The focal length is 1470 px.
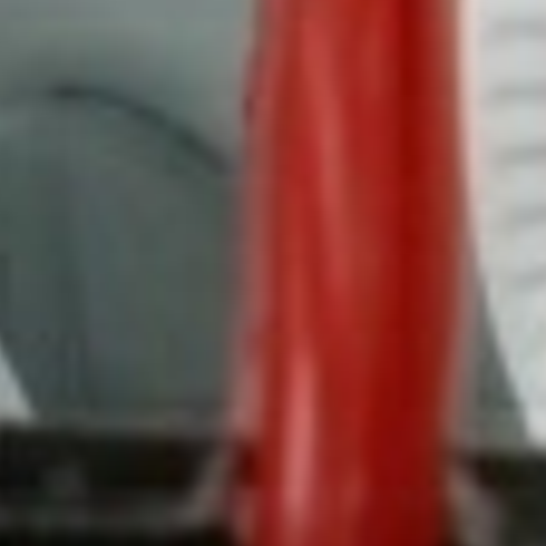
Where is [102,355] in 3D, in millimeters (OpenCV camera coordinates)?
(-38, 18, 325)

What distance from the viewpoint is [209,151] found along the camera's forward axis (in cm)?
29.6

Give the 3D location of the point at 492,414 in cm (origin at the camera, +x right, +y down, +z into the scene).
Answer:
(3.7, 2.4, 25.2)

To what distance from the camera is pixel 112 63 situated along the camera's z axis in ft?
1.041

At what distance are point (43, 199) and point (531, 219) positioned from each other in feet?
0.493

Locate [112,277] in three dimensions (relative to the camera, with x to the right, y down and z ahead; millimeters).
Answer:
(-35, 1, 321)

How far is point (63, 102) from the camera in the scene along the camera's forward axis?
0.325 m

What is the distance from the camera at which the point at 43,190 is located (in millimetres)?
334

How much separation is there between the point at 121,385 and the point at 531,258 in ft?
0.420

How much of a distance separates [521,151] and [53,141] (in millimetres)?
140

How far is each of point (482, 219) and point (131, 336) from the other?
118 mm

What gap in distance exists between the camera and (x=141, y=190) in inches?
12.18

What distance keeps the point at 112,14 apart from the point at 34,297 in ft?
0.216

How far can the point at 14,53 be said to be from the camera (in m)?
0.345

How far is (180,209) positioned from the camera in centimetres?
30.1

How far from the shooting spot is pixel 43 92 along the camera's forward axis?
0.335 meters

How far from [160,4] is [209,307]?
2.45 inches

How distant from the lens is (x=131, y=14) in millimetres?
310
